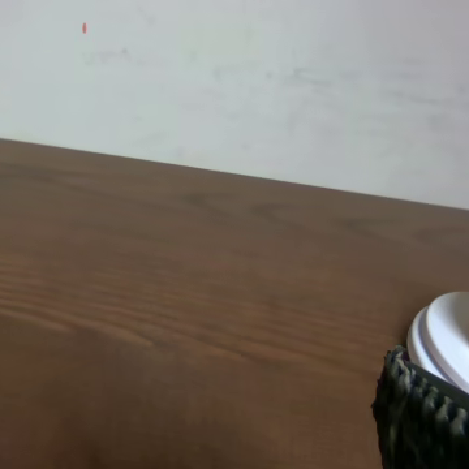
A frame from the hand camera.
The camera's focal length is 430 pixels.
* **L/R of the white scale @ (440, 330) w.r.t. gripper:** right
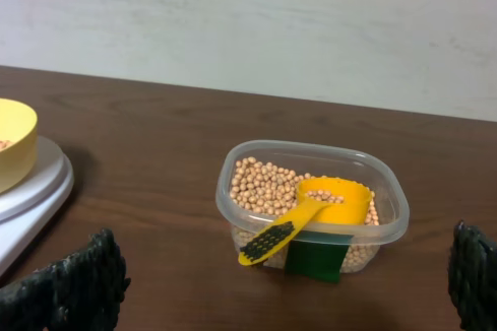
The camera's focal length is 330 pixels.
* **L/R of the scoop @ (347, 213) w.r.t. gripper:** right
